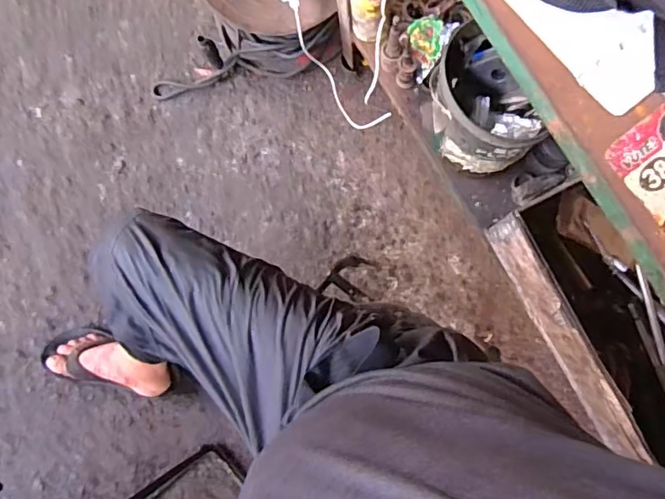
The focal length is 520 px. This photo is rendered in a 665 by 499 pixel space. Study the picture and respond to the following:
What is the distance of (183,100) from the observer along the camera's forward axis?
1.080m

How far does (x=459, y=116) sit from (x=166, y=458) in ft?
2.659

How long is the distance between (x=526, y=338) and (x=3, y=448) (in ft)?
3.319

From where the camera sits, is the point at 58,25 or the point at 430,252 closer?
the point at 430,252

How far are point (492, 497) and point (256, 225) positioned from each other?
34.20 inches

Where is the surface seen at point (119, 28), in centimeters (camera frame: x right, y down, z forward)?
(-43.1, -45.1, 111.1)

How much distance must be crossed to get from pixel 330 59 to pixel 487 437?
2.985 feet

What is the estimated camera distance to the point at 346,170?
40.62 inches

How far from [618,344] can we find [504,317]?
0.236 meters

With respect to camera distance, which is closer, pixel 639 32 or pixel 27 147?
pixel 639 32

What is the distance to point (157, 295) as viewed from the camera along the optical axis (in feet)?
1.901

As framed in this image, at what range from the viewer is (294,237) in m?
1.032

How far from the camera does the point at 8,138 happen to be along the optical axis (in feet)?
3.573

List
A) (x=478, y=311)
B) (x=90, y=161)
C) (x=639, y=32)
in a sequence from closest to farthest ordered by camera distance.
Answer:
(x=639, y=32) < (x=478, y=311) < (x=90, y=161)

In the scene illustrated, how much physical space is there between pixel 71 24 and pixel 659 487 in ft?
4.151

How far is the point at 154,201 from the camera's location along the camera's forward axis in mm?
1049

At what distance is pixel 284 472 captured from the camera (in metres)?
0.359

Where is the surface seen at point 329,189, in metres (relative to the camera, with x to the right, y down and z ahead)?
(-0.002, -0.118, 1.033)

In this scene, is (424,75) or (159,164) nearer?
(424,75)

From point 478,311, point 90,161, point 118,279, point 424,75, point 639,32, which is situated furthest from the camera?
point 90,161

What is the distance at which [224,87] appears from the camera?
3.508 ft

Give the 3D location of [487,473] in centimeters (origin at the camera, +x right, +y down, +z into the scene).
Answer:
(7.4, 10.7, 23.7)

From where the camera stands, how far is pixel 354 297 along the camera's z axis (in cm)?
70.7
